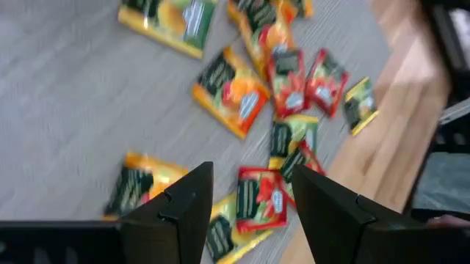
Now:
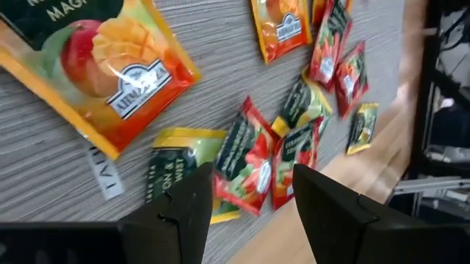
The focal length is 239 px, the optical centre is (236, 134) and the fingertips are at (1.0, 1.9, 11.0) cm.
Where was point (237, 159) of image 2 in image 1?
[251, 205]
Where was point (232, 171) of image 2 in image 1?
[251, 213]
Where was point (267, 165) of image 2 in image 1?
[277, 192]
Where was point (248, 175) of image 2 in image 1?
[264, 207]
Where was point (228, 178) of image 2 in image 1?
[250, 218]
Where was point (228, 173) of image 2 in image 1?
[249, 216]
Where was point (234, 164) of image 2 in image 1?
[251, 209]
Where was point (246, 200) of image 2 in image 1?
[271, 222]
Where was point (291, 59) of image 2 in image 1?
[261, 118]
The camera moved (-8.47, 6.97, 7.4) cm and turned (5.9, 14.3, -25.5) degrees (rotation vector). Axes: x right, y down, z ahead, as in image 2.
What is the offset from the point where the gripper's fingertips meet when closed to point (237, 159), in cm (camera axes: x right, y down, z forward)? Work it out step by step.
Same point in image 1: (251, 205)
Lens distortion: small
With the camera's turn undone = (251, 205) rotated by (-5.9, -14.3, 25.5) degrees = (152, 221)
Disparity in x = 152 − 237 = -85 px
Pixels from centre = 152 − 236 = -84 px
Depth = (focal length × move right − pixels from centre × move ahead) ÷ disparity = (239 × (-8.47) − (-84) × 7.4) ÷ (-85) = (-2024.33 − (-621.6)) ÷ (-85) = -1402.73 ÷ (-85) = 16.5 cm
Right of the camera = (x − centre x) × depth ÷ focal length = (237 − 236) × 16.5 ÷ 239 = 0.1 cm
Down from the camera = (y − centre y) × depth ÷ focal length = (159 − 134) × 16.5 ÷ 239 = 1.7 cm
Offset = (right, down, depth) − fingertips = (0.1, 1.7, 16.5) − (1.0, 1.9, 11.0) = (-0.9, -0.2, 5.5) cm
If I closed now, would that point be between the fingertips? no
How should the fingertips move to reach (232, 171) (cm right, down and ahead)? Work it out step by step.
Same point in image 1: (251, 213)
Lens distortion: small
With the camera's turn undone = (251, 213) rotated by (-5.9, -14.3, 25.5) degrees = (148, 229)
Disparity in x = 148 − 232 = -84 px
Pixels from centre = 148 − 236 = -88 px
Depth = (focal length × move right − pixels from centre × move ahead) ÷ disparity = (239 × (-8.47) − (-88) × 7.4) ÷ (-84) = (-2024.33 − (-651.2)) ÷ (-84) = -1373.13 ÷ (-84) = 16.3 cm
Right of the camera = (x − centre x) × depth ÷ focal length = (232 − 236) × 16.3 ÷ 239 = -0.3 cm
Down from the camera = (y − centre y) × depth ÷ focal length = (171 − 134) × 16.3 ÷ 239 = 2.5 cm
Offset = (right, down, depth) − fingertips = (-0.3, 2.5, 16.3) − (1.0, 1.9, 11.0) = (-1.3, 0.6, 5.3) cm
If I closed now, would that point be between the fingertips? no
